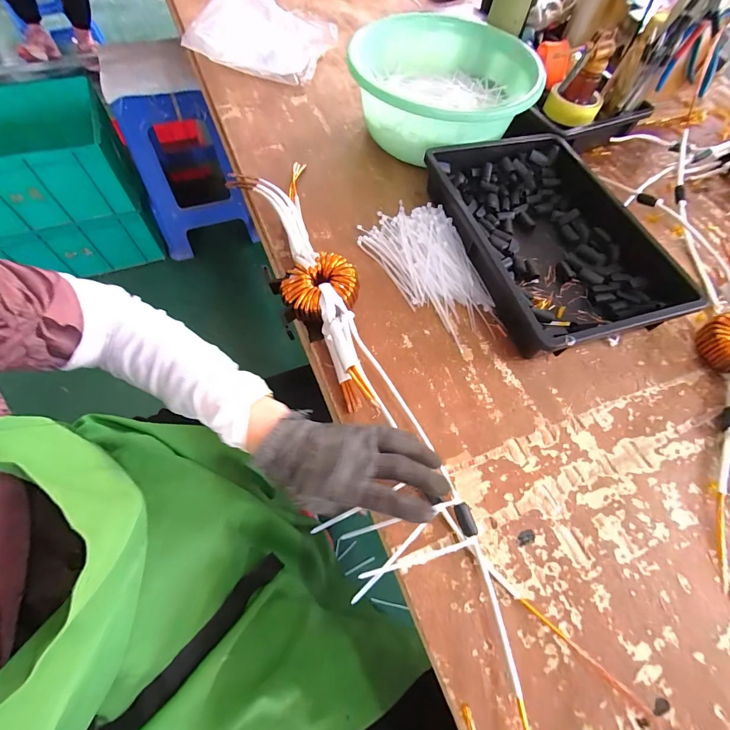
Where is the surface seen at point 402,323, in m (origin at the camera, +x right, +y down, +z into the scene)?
(0.049, -0.055, 0.464)

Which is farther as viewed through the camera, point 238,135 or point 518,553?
point 238,135

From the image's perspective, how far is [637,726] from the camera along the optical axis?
0.944 ft

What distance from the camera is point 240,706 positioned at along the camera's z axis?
358 millimetres

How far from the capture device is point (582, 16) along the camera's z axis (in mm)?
790

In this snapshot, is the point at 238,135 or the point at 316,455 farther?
the point at 238,135

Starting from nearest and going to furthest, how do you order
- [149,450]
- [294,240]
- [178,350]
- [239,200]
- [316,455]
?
[316,455] < [178,350] < [149,450] < [294,240] < [239,200]

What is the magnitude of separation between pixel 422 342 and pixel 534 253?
263mm

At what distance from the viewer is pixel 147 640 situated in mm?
332

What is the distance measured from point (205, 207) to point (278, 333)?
54.5 centimetres

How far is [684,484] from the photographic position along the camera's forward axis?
1.266 feet

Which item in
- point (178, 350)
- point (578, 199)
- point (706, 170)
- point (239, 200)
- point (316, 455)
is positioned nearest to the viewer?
point (316, 455)

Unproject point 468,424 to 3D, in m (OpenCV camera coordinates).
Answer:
(0.120, 0.068, 0.402)

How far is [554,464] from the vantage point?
15.26 inches

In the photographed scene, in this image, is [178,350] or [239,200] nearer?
[178,350]

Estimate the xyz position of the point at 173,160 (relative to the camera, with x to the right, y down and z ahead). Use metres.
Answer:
(-0.852, -0.910, 1.555)

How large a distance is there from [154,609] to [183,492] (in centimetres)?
10.9

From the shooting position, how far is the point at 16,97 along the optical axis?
1.20 metres

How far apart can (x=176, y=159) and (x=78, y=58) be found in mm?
958

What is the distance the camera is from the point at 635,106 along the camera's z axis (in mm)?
649

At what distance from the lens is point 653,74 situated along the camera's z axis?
2.004 feet

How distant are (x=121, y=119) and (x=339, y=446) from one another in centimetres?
121.8

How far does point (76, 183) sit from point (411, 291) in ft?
3.85
